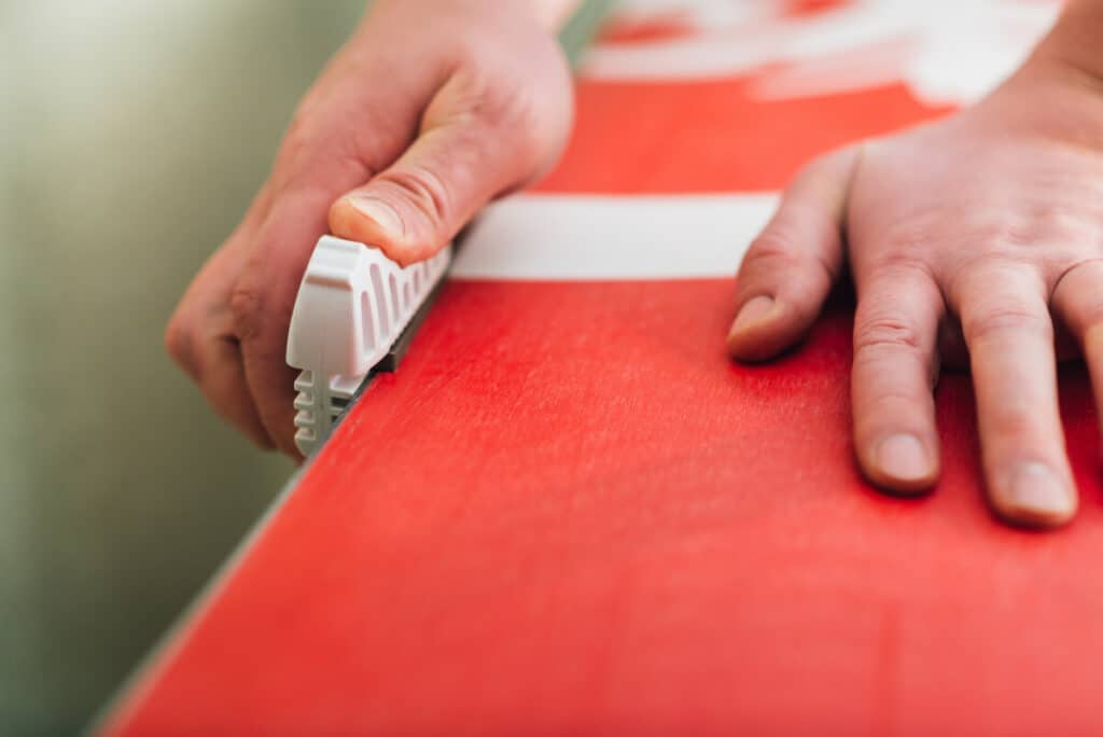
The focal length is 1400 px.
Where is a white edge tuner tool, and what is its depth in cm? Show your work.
Pixel: (351, 325)
Edge pixels: (295, 445), (386, 258)
Size in the image = √((386 - 295)² + (445 - 258)²) = 208 px
Actual size ≈ 5.0 cm
Depth = focal length × actual size / size in the image = 1400 × 5.0 / 208 = 33.7 cm
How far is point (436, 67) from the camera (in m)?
0.41
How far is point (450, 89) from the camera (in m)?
0.40
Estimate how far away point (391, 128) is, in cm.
39.5
